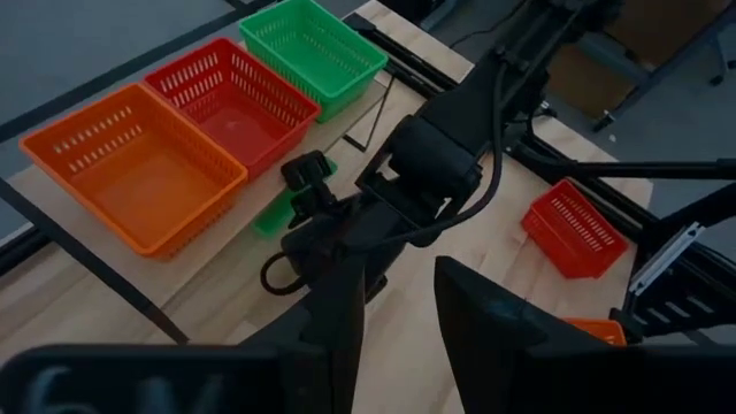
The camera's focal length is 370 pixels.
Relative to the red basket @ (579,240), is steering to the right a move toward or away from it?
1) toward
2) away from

1)

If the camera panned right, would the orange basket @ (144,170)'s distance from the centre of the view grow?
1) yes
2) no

1)

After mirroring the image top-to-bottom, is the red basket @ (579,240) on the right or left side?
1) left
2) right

2)

